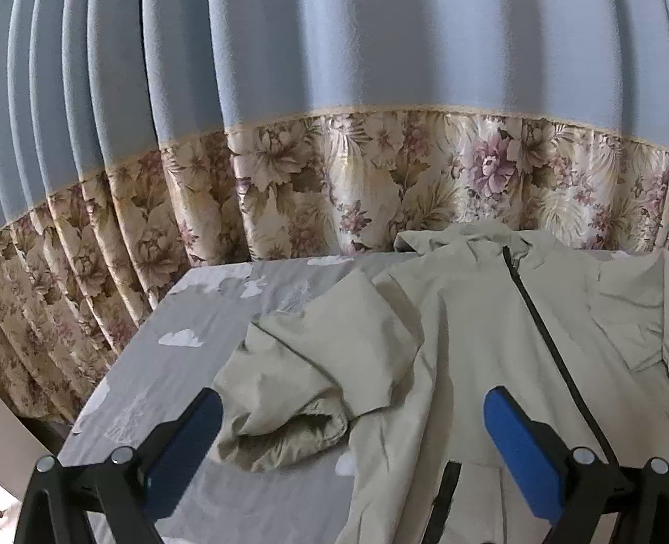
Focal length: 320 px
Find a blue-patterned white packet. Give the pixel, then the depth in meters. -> Blue-patterned white packet not found.
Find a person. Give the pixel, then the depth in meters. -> No person visible.
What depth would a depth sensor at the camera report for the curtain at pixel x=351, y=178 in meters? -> 0.489
